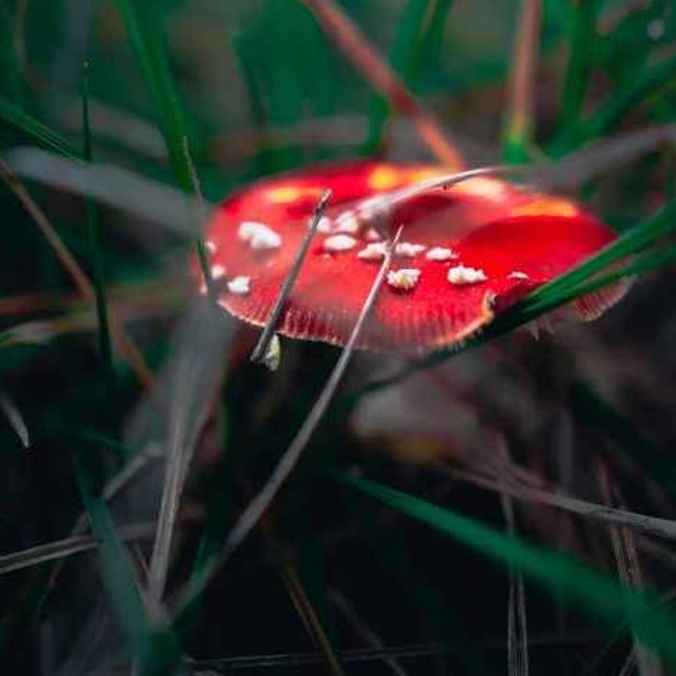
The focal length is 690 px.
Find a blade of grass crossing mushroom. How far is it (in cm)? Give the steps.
Location: (288, 453)
Endpoints: (179, 610), (403, 227)
Span in the image = sqrt((403 - 179)^2 + (610 - 227)^2) = 444 px
True span: about 7.7 cm
Distance from the camera = focal length * true span / span in the image = 690 * 7.7 / 444 = 12.0 cm
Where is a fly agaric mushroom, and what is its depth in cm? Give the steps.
Location: (424, 268)
Endpoints: (209, 251), (628, 282)
Span in the image = sqrt((628 - 209)^2 + (282 - 251)^2) = 420 px
True span: about 8.8 cm
Distance from the camera = focal length * true span / span in the image = 690 * 8.8 / 420 = 14.5 cm
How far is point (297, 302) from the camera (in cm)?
13.3
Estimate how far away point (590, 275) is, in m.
0.124
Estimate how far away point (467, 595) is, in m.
0.147
